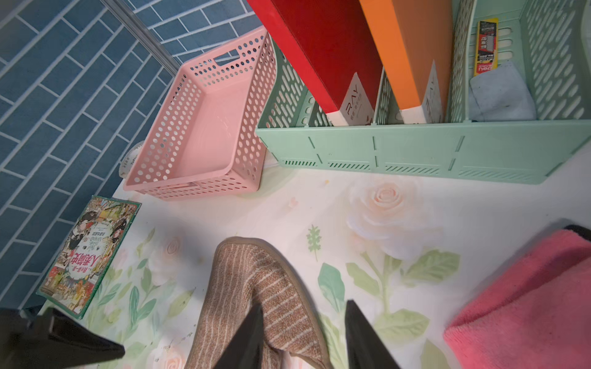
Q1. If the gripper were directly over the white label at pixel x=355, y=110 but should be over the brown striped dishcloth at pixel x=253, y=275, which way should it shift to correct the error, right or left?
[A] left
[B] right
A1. A

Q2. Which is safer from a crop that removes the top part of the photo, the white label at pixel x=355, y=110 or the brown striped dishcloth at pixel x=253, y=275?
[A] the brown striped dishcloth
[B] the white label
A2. A

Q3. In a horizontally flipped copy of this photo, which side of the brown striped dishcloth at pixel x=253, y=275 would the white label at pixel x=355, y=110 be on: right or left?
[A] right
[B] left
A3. B

